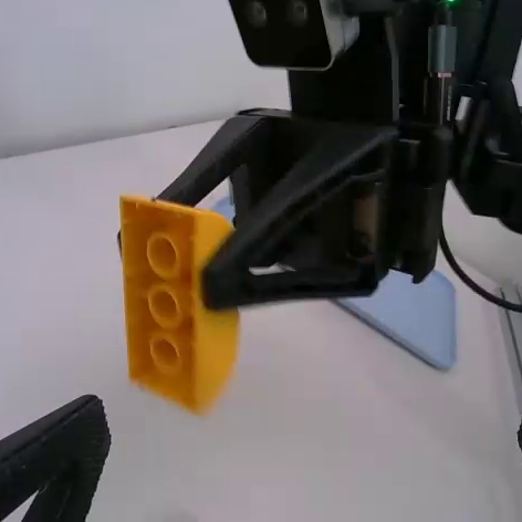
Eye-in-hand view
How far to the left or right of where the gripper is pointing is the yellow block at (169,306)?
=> Left 4.2 cm
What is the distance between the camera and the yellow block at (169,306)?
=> 12.5 cm
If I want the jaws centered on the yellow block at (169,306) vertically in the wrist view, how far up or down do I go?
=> Up 0.5 cm
